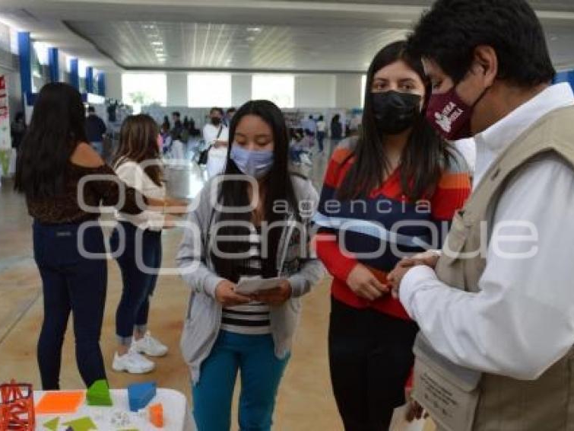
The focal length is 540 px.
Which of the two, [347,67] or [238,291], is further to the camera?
[347,67]

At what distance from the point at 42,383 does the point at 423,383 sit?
1.89 meters

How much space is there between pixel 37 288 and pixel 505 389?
4134mm

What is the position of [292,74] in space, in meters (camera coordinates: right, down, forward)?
(0.28, -7.29, 28.08)

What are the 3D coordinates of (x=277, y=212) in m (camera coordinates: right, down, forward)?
(-0.03, -0.01, 1.78)

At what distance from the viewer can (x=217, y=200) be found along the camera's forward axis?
5.77 ft

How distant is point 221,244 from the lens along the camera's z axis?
174 cm

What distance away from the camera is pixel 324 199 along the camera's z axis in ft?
5.49

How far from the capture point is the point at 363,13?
11.4 metres

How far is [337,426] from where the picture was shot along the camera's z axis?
2.49 m

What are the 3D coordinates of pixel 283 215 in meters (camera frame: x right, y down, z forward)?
(-0.01, 0.00, 1.79)

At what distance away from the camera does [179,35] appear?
54.0 feet

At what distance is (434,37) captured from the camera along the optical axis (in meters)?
0.91

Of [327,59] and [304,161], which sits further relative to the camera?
[327,59]

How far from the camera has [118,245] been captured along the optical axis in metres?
2.94

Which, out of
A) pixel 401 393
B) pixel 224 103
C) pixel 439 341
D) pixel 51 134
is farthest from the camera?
pixel 224 103

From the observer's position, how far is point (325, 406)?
8.73 ft

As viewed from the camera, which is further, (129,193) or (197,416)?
(129,193)

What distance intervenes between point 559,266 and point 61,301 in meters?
2.04

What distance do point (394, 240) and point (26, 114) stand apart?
1274 cm

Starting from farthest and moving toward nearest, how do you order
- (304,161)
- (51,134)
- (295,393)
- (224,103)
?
1. (224,103)
2. (304,161)
3. (295,393)
4. (51,134)

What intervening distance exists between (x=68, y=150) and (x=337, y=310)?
1.23 m

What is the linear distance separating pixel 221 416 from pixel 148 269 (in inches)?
56.2
